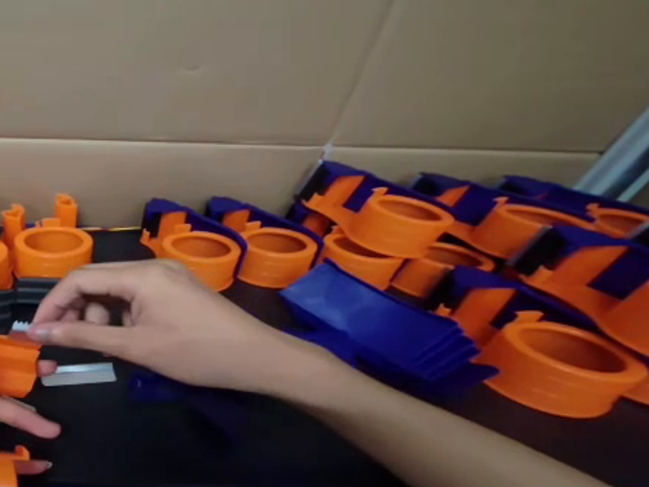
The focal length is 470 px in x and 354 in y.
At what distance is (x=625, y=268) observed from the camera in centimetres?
53.3

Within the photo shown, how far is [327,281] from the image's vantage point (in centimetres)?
45.6

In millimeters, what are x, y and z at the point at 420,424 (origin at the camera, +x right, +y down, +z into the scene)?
(40, 111, 266)

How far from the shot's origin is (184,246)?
0.446 meters

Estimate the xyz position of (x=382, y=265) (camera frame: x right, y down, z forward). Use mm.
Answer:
(50, 29, 542)

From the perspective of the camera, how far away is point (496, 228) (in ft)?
1.925

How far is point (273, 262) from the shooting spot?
0.498 m

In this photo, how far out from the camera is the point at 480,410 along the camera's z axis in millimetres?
444

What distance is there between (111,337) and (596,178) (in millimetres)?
637

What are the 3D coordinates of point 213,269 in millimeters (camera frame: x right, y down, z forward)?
(-92, 32, 454)

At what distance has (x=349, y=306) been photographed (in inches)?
17.37

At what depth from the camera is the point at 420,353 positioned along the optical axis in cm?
41.3

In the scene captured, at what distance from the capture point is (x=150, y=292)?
0.222m
